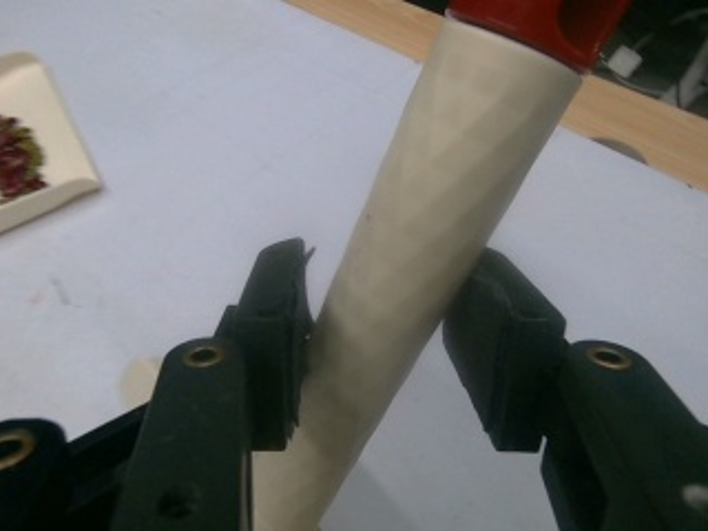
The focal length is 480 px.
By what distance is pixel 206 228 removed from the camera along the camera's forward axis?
27.3 cm

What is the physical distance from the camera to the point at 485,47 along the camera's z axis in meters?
0.067

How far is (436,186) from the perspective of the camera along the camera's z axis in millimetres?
75

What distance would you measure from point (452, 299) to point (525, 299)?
15mm

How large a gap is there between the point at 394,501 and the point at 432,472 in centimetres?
1.9

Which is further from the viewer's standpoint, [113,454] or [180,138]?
[180,138]

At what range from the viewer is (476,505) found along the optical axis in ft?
0.622

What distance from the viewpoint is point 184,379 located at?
0.210 ft

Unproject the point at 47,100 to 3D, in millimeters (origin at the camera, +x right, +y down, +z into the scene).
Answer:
(-228, -123, 348)

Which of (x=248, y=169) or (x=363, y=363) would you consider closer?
(x=363, y=363)

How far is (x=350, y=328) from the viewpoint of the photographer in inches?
3.45

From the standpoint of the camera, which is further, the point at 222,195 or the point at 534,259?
the point at 222,195

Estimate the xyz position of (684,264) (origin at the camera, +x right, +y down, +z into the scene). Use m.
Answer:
(0.171, -0.001, 0.253)

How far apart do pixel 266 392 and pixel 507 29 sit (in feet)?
0.206

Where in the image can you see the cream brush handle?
(423,275)

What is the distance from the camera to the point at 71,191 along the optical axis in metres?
0.281

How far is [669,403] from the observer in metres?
0.062

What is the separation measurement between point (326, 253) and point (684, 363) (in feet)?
0.581
